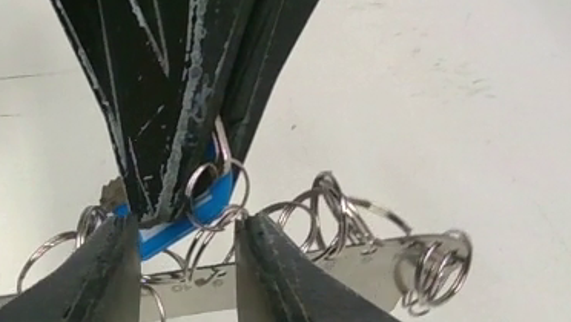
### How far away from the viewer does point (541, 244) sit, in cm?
53.9 cm from the camera.

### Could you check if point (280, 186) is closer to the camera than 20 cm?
no

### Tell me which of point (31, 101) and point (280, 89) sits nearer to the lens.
Point (31, 101) is closest.

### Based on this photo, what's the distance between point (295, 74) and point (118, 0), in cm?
It comes to 44.5 cm.

